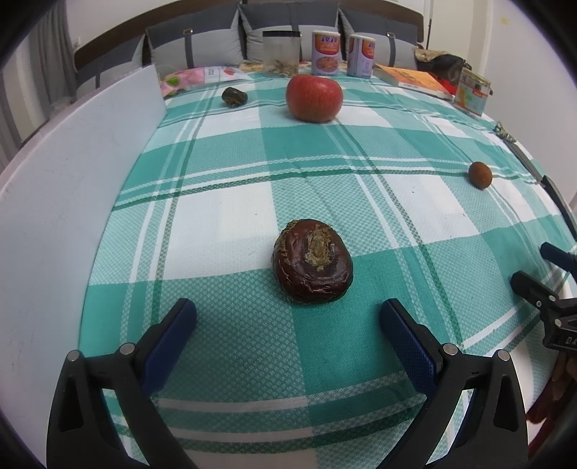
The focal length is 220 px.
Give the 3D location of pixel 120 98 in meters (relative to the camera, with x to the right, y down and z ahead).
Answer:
(-0.179, -0.152, 0.154)

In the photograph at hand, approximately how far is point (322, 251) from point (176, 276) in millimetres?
87

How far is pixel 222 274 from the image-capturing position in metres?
0.12

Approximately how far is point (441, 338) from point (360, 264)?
68 millimetres

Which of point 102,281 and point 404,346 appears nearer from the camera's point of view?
point 404,346

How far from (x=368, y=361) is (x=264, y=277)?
0.235ft

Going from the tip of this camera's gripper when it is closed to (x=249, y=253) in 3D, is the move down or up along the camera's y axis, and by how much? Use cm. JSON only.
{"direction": "up", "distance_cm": 2.6}

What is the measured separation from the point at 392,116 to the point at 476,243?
22.8cm

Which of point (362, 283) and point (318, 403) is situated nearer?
point (318, 403)

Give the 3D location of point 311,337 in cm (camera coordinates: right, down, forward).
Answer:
(1.3, 4.8, 10.1)

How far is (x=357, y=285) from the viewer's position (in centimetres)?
11.7

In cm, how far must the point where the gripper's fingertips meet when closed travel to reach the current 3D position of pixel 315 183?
8.8

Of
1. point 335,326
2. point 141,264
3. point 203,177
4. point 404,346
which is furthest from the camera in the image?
point 203,177

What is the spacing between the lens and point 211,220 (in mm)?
147

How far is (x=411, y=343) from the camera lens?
0.07 meters

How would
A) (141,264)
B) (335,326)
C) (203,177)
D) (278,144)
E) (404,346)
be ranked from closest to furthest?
(404,346) → (335,326) → (141,264) → (203,177) → (278,144)

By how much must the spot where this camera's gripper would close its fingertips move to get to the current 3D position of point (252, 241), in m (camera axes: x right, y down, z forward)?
(-0.020, -0.033, 0.005)

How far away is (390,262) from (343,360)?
0.07m

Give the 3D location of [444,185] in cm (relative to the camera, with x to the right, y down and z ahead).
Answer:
(15.4, -5.1, 17.1)

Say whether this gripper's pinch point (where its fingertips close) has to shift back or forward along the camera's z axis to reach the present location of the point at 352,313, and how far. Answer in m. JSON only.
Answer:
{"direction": "back", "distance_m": 0.023}

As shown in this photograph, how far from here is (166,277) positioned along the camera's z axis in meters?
0.12

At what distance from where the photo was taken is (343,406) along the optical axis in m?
0.08

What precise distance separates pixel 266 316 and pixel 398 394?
80 mm

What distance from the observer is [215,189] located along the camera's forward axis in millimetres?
168

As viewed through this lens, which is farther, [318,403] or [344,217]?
[344,217]

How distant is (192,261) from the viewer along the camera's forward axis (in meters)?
0.13

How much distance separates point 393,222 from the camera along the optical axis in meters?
0.14
